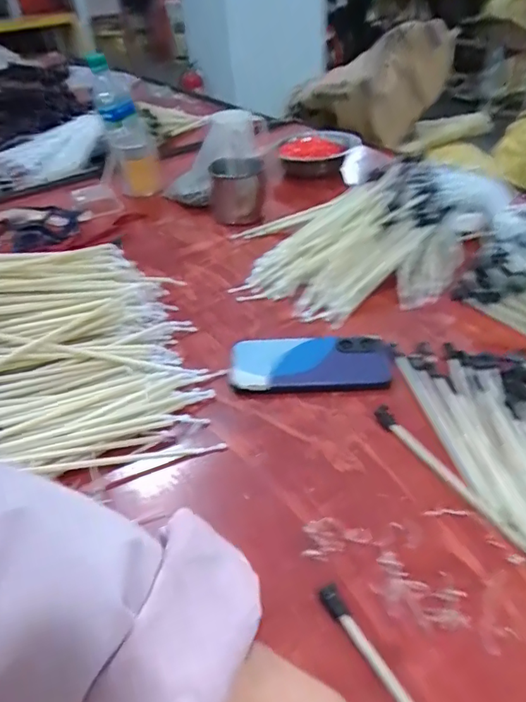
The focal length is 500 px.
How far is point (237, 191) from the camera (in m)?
0.82
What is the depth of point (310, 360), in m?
0.53
